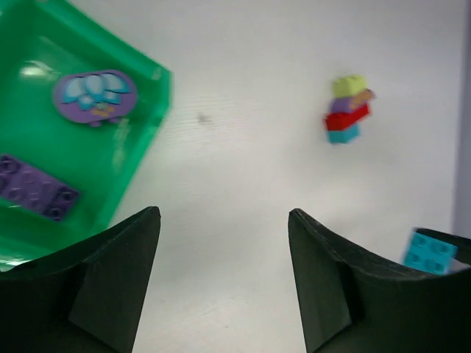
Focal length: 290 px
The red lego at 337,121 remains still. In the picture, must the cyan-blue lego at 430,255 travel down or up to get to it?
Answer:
Up
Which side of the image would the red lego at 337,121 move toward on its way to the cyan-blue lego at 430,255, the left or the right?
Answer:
Right
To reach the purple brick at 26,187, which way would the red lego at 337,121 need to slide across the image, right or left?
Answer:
Left
